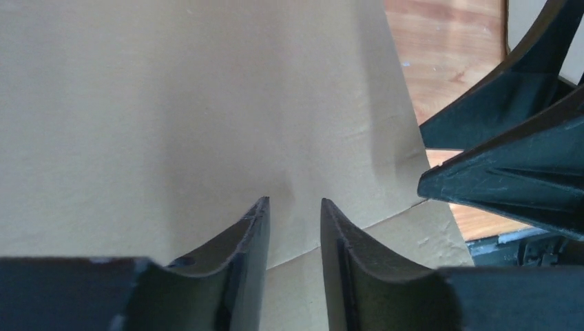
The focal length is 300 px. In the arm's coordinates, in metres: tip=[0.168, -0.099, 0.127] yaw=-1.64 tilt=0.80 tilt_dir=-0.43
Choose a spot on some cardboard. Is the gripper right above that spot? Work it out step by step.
Cardboard: at (193, 106)
Going straight down, the gripper lands at: (282, 193)
Offset right in the picture ≈ -0.045 m
Offset up in the picture ≈ 0.048 m
Picture right, in the arm's axes = (cos(yaw), sin(yaw)) = (cos(-1.64), sin(-1.64)) = (-0.069, -0.998)
Picture up, in the arm's axes = (-sin(yaw), cos(yaw)) = (0.998, -0.069)
Move = offset right × picture right + offset up × picture up = -0.045 × (-0.069, -0.998) + 0.048 × (0.998, -0.069) = (0.051, 0.042) m
New position = tip + move = (0.168, -0.099) + (0.051, 0.042) = (0.219, -0.057) m
Distance to move = √(0.051² + 0.042²) = 0.066 m
Lined up (within 0.02 m)? 0.066 ≥ 0.02, so no
